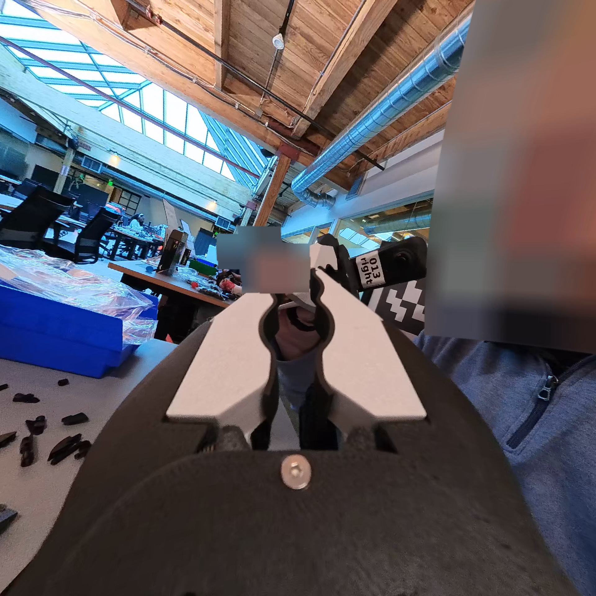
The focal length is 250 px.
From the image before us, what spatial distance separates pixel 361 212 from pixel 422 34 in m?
1.912

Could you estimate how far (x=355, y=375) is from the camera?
7.3cm

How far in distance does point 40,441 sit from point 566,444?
1.626 ft

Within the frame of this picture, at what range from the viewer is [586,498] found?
0.193 metres

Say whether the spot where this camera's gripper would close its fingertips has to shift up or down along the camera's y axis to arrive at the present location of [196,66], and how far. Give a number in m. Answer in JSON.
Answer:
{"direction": "up", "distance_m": 3.169}

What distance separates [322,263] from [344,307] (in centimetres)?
10.8

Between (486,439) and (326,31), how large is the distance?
3621 millimetres

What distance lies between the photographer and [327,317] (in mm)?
97

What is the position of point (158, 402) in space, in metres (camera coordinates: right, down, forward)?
(-0.037, 0.028, 0.066)

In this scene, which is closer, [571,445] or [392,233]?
[571,445]

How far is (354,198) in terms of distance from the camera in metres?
4.174

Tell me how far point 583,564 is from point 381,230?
422.7 cm

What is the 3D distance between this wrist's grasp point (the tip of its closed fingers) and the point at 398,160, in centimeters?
388.5

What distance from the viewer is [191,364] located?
7.7cm

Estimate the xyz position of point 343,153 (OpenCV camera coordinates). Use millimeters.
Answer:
(519, -1650, 2855)

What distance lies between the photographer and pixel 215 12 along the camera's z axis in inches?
95.17

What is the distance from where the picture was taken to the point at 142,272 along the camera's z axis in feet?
4.915

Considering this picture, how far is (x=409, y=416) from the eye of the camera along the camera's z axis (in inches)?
2.48

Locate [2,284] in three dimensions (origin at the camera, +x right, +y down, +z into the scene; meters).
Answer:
(-0.415, -0.019, 0.350)

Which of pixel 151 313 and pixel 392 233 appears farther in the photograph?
pixel 392 233

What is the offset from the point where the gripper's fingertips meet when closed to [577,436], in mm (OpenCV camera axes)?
(241, 135, 64)

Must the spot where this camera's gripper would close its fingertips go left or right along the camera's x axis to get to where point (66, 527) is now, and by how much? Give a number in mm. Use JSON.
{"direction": "left", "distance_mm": 42}

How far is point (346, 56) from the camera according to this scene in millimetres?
2331

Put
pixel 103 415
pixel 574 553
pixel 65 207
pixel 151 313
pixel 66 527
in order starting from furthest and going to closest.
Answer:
pixel 65 207
pixel 151 313
pixel 103 415
pixel 574 553
pixel 66 527

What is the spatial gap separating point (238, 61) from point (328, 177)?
6.327 feet

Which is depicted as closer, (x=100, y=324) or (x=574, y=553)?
(x=574, y=553)

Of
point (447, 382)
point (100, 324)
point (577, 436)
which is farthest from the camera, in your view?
point (100, 324)
